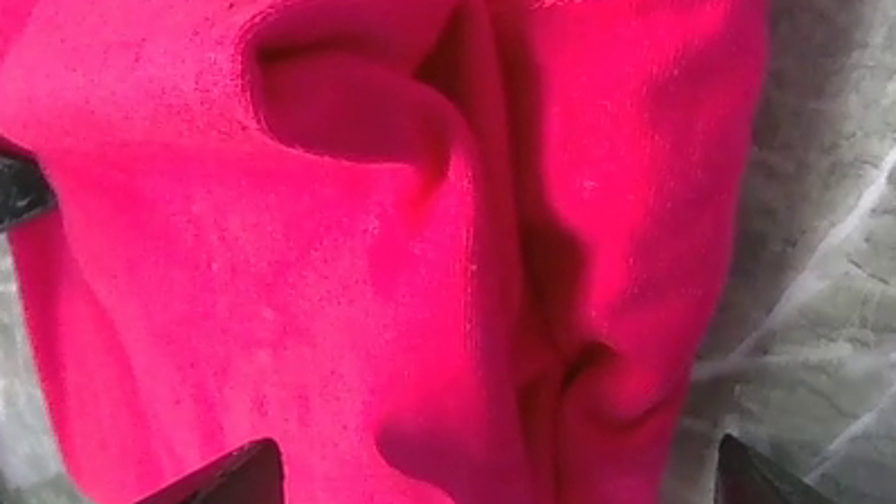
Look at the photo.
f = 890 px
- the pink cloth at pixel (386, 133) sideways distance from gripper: left 1 centimeter
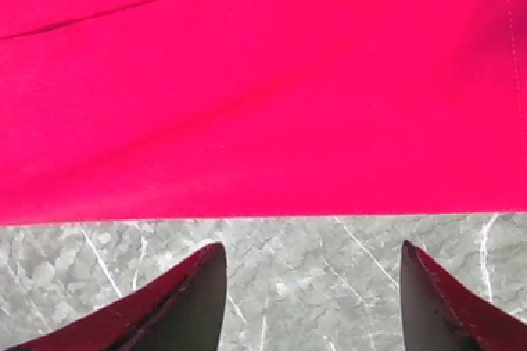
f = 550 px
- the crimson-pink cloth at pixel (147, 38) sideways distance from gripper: left 7 centimeters
